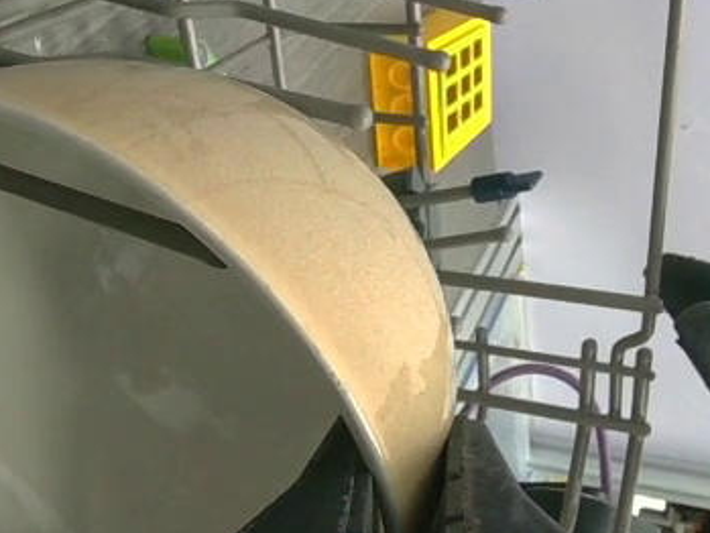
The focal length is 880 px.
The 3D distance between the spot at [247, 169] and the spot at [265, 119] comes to 1.4 centimetres.
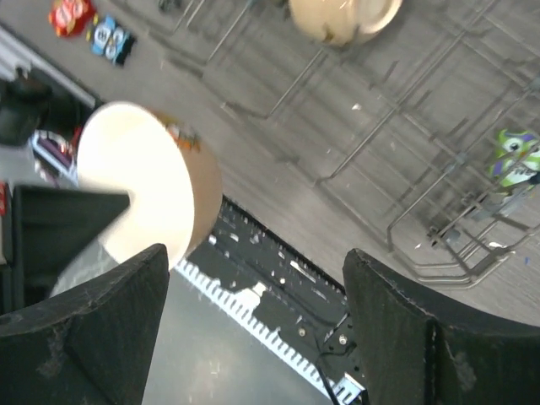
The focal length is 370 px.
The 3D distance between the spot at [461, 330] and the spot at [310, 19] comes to 35.9 centimetres.
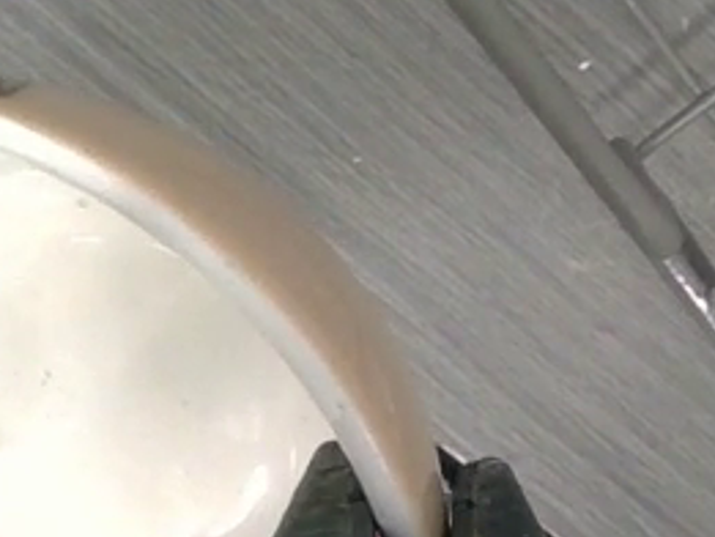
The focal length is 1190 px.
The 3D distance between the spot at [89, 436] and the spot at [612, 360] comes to 25.4 centimetres.
